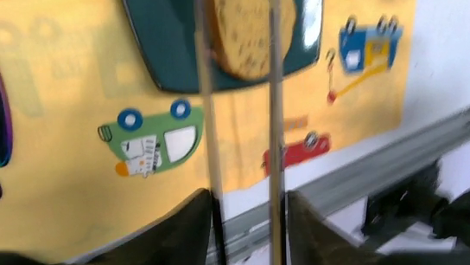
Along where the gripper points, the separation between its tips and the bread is 16.9 cm.
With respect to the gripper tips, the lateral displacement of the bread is 1.3 cm left.
